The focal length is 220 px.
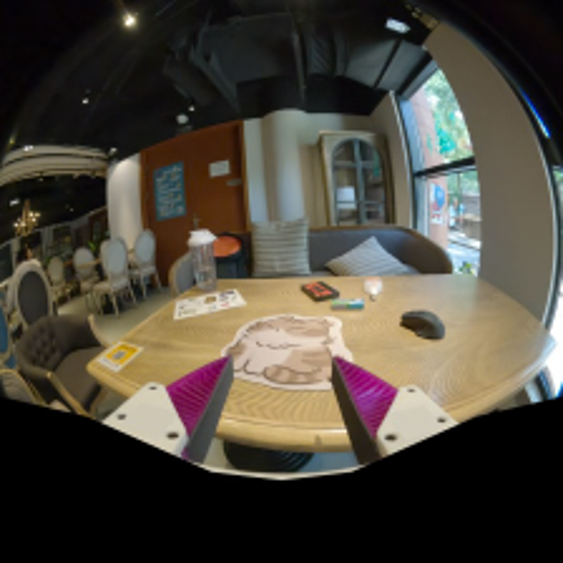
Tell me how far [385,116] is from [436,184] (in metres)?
1.079

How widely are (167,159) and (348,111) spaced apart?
2.740 m

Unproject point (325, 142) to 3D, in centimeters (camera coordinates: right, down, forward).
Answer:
(49.4, -157.2, 210.1)

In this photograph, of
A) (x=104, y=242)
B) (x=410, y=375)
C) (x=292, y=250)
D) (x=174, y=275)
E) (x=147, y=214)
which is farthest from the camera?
(x=147, y=214)

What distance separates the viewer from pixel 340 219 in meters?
2.418

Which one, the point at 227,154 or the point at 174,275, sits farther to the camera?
the point at 227,154

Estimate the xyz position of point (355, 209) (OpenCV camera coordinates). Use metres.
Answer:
(0.854, -0.821, 2.362)

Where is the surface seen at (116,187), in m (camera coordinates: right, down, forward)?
(-3.059, -1.732, 2.899)

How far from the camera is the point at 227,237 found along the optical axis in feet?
5.546

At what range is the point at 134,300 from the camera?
257.7cm

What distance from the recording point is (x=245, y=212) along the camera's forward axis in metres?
2.891

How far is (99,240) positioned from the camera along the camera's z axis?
360.2 centimetres

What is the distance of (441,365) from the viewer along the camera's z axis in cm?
27.3

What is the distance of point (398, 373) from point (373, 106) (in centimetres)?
313.6

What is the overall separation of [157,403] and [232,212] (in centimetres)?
308.6

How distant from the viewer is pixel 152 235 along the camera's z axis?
278.3 cm

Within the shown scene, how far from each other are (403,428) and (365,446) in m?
0.018

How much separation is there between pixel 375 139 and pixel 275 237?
1.813 metres

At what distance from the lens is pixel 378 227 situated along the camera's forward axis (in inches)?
62.42

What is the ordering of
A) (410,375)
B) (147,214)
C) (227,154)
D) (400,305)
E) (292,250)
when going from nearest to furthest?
(410,375)
(400,305)
(292,250)
(227,154)
(147,214)

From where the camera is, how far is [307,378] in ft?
1.014

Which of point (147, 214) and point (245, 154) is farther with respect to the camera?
point (147, 214)
